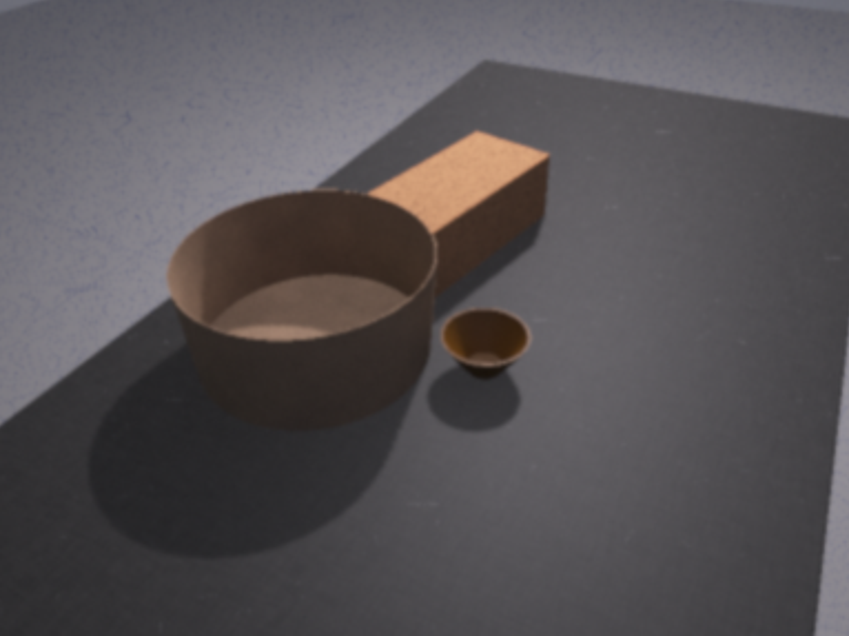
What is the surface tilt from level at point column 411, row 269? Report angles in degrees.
86
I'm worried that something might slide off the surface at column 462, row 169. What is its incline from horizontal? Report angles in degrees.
0
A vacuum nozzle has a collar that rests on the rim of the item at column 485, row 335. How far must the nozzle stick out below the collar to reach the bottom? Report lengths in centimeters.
3.8
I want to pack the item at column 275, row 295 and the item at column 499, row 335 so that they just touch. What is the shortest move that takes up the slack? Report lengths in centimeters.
1.1
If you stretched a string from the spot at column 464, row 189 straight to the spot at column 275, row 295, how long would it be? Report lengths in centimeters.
24.1
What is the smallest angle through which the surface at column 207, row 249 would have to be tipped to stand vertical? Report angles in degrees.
3
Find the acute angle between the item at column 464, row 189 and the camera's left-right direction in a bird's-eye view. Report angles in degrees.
50
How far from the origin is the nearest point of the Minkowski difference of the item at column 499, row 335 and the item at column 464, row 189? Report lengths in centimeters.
7.8
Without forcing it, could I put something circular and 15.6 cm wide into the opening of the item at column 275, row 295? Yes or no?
Yes
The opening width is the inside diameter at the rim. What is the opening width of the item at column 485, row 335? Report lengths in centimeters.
8.0
